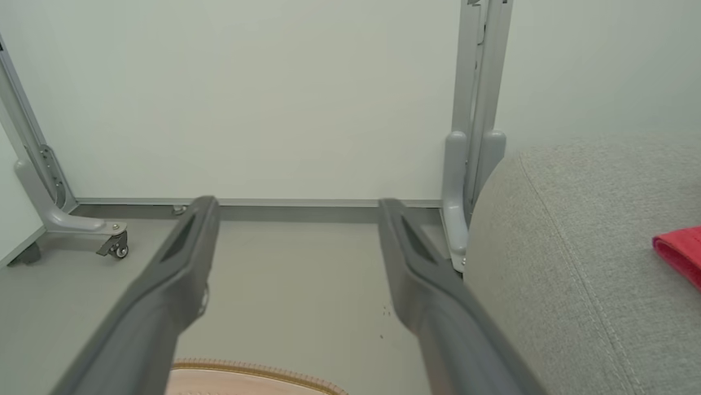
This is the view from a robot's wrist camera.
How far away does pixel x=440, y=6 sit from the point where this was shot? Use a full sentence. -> The distance between the lens and pixel x=440, y=6 is 0.695 meters.
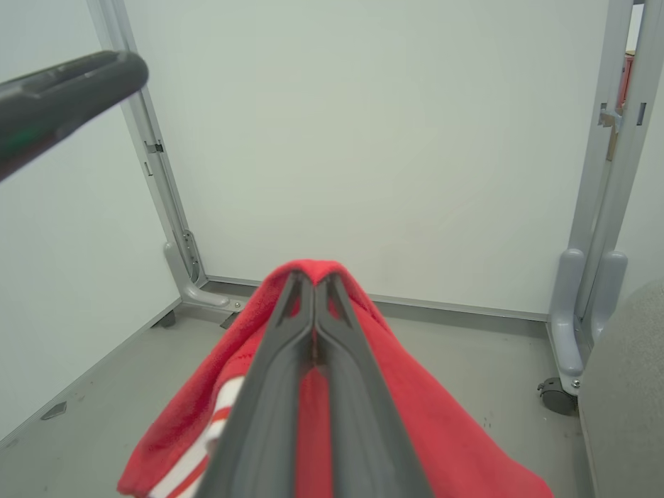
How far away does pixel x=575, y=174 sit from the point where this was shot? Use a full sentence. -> The distance between the lens and pixel x=575, y=174 is 0.647 meters.
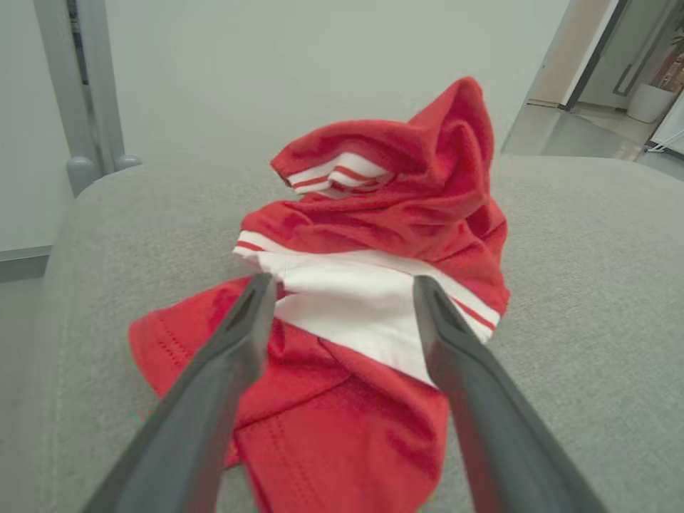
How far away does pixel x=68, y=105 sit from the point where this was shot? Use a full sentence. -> The distance between the lens and pixel x=68, y=105 is 0.482 meters.
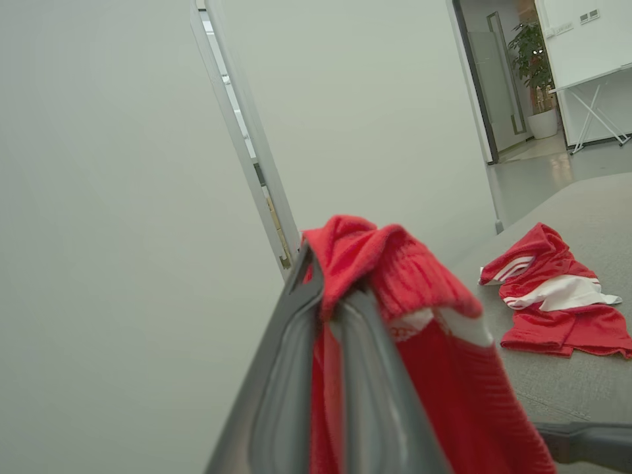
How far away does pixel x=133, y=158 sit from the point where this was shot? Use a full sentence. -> The distance between the lens and pixel x=133, y=158 is 0.638 meters.
